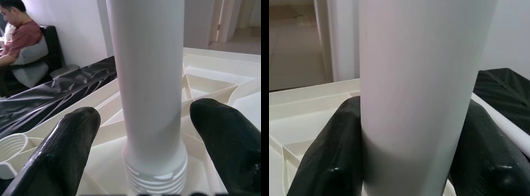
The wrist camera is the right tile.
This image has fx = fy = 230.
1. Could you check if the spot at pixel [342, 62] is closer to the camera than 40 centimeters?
no
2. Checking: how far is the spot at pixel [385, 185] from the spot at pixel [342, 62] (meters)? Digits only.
0.477
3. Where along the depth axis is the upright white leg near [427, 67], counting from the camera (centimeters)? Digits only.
5.5
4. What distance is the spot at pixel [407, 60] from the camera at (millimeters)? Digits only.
54
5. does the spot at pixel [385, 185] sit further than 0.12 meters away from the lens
no
